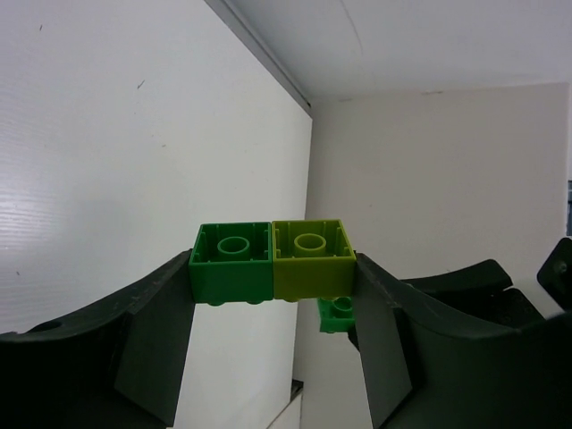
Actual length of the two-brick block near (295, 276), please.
6.3cm

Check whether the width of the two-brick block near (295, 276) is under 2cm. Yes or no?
no

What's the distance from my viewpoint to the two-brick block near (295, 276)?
13.5cm

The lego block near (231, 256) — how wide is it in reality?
3.1cm

